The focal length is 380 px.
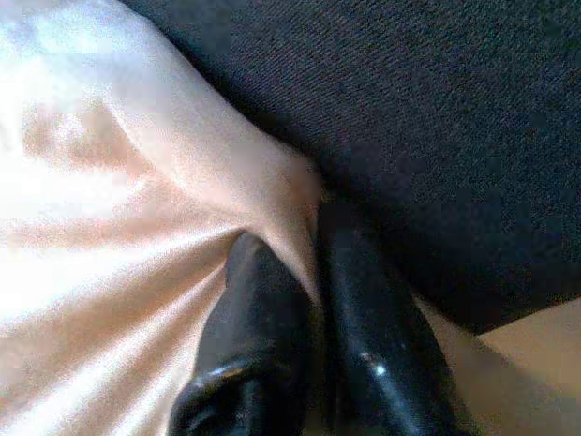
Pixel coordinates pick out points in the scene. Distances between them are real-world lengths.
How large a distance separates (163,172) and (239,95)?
0.028m

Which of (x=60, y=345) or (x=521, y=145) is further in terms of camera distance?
(x=60, y=345)

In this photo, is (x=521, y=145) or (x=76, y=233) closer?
(x=521, y=145)

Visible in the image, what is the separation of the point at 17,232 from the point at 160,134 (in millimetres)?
47

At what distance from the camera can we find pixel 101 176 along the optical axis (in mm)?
96

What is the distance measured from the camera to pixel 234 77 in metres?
0.091

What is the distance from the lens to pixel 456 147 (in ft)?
0.237

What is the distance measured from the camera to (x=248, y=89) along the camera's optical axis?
9.0 centimetres

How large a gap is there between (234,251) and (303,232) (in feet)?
0.046

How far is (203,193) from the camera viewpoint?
8.6 centimetres

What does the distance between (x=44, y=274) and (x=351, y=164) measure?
0.264 feet

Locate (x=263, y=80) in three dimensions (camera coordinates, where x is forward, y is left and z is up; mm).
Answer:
(87, 6, 32)

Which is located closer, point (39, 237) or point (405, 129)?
point (405, 129)

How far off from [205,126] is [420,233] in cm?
5.7

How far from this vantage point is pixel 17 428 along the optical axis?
0.085m

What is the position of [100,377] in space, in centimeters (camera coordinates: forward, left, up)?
(8.6, 4.3, -3.6)

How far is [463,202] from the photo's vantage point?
7.8cm

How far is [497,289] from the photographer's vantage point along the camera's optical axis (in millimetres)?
90

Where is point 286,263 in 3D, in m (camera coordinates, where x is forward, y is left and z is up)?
(0.067, 0.001, -0.008)

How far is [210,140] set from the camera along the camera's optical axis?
0.088 meters

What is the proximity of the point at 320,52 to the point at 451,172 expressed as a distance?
1.41 inches
